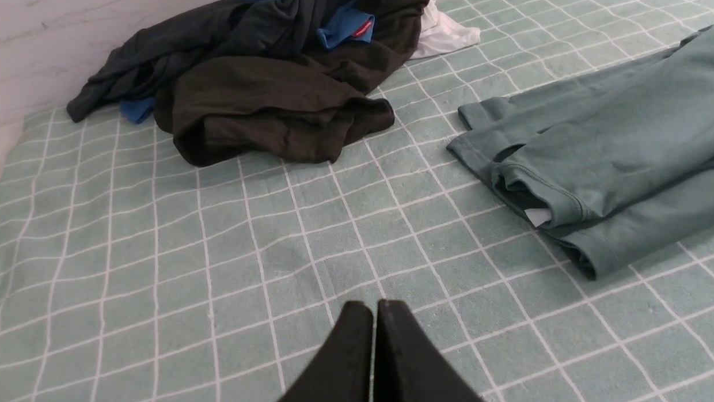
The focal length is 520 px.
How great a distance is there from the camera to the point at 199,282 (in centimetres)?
47.3

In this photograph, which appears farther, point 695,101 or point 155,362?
point 695,101

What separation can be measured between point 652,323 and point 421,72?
40.8 cm

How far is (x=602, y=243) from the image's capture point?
0.394 meters

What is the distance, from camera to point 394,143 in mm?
568

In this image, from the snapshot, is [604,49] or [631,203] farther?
[604,49]

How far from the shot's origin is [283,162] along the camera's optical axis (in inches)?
22.83

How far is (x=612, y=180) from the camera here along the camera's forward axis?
1.461 ft

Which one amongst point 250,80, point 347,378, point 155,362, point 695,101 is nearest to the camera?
point 347,378

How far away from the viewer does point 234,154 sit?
602mm

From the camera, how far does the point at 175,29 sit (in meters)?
0.656

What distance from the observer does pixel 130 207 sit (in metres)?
0.569

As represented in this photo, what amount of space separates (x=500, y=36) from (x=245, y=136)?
379mm

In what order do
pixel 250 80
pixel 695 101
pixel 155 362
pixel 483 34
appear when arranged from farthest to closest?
pixel 483 34 > pixel 250 80 > pixel 695 101 > pixel 155 362

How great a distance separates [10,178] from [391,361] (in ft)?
2.306

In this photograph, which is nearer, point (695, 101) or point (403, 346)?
point (403, 346)

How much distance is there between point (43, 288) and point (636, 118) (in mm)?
583

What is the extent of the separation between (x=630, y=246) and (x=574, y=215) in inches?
1.78

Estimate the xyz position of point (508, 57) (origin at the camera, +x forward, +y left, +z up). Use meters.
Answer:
(0.658, -0.192, 0.181)

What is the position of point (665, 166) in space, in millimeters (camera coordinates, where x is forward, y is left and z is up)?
(434, -258, 29)

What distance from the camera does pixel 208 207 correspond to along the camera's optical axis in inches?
21.45

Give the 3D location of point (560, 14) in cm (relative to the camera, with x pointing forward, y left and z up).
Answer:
(72.0, -28.0, 25.7)

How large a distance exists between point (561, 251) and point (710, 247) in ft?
0.370
